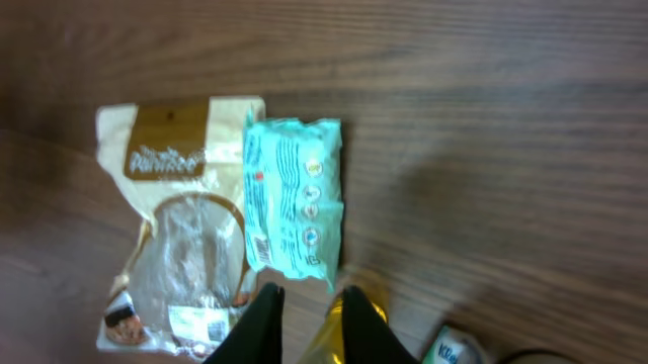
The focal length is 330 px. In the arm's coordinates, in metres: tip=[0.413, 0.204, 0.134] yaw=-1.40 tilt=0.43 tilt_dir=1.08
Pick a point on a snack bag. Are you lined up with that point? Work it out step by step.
Snack bag: at (169, 153)
Going straight down, the gripper lands at: (392, 200)
Error right in the picture ≈ -0.166 m
Error up in the picture ≈ 0.029 m
Picture right, in the arm's axes = (cos(yaw), sin(yaw)) = (cos(-1.40), sin(-1.40)) = (0.170, -0.985)
Picture up, in the arm's axes = (-sin(yaw), cos(yaw)) = (0.985, 0.170)
Move = error right × picture right + error up × picture up = -0.166 × (0.170, -0.985) + 0.029 × (0.985, 0.170) = (0.000, 0.168) m
New position = tip + move = (0.413, 0.204) + (0.000, 0.168) = (0.413, 0.372) m
Length of the move = √(0.000² + 0.168²) = 0.168 m
Lined up (within 0.02 m)? 0.168 ≥ 0.02, so no
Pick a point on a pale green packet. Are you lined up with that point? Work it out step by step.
Pale green packet: at (291, 148)
Going straight down, the gripper lands at: (392, 200)
Error right in the picture ≈ -0.060 m
Error up in the picture ≈ 0.036 m
Picture right, in the arm's axes = (cos(yaw), sin(yaw)) = (cos(-1.40), sin(-1.40)) = (0.170, -0.985)
Picture up, in the arm's axes = (-sin(yaw), cos(yaw)) = (0.985, 0.170)
Move = error right × picture right + error up × picture up = -0.060 × (0.170, -0.985) + 0.036 × (0.985, 0.170) = (0.025, 0.065) m
New position = tip + move = (0.413, 0.204) + (0.025, 0.065) = (0.438, 0.269) m
Length of the move = √(0.025² + 0.065²) = 0.070 m
Lined up (within 0.02 m)? 0.070 ≥ 0.02, so no
